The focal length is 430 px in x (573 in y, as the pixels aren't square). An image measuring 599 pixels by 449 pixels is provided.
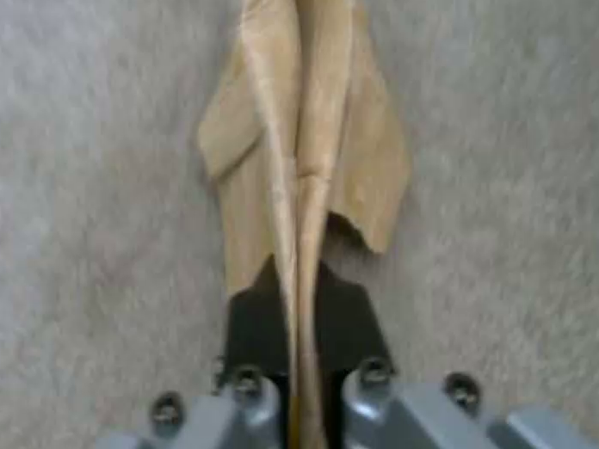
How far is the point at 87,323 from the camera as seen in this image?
13.8cm

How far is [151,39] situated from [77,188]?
57 mm

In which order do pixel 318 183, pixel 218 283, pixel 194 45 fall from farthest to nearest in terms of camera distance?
pixel 194 45
pixel 218 283
pixel 318 183

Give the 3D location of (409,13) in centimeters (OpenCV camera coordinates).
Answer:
(4.8, -7.0, 19.3)

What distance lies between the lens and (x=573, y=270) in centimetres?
16.7

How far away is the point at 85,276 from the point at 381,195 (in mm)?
105

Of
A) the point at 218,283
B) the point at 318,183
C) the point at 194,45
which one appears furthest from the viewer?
the point at 194,45

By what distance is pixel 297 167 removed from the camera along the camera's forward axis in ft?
0.407

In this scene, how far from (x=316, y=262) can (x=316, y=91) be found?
0.041 meters

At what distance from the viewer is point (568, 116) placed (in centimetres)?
18.7

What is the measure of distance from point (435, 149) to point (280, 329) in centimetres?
10.4

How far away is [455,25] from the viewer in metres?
0.194

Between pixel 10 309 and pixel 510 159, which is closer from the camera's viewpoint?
pixel 10 309

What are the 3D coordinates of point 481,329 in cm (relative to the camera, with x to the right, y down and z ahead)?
(6.4, 2.8, 15.5)

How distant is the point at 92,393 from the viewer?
0.132m

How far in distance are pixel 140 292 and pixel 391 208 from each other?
0.091 meters

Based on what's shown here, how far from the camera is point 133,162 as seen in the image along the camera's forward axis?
157 mm

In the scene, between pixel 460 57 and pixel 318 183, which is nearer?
pixel 318 183

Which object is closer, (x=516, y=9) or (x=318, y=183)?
(x=318, y=183)

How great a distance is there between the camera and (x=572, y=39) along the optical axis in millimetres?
200

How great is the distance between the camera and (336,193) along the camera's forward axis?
0.137 m

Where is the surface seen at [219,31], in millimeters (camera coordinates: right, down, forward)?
(-34, -61, 178)

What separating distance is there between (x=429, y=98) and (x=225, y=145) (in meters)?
0.089
